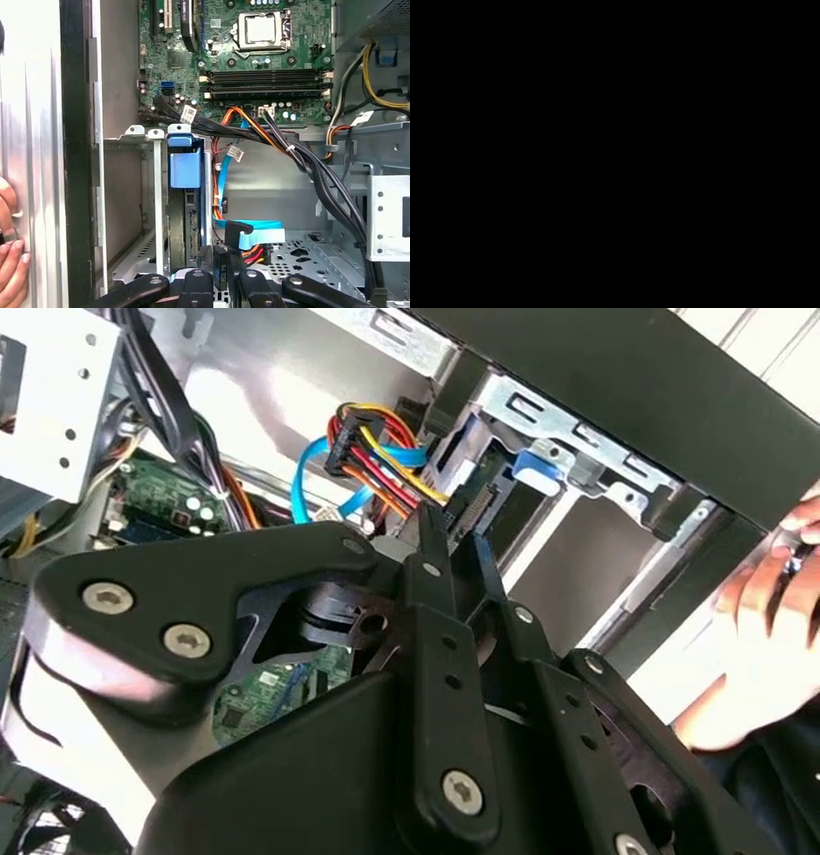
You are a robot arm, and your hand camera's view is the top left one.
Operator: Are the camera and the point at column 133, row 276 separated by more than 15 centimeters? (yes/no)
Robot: yes
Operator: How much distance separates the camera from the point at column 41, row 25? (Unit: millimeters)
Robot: 360 millimeters, roughly.
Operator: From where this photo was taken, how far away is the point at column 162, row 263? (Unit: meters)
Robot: Estimated at 0.198 meters.
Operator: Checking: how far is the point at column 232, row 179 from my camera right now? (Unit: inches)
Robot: Maybe 13.6 inches.
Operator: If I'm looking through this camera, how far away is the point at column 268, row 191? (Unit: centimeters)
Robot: Somewhere near 34.3 centimeters.
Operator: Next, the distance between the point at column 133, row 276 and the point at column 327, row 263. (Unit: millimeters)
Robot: That's roughly 187 millimeters.
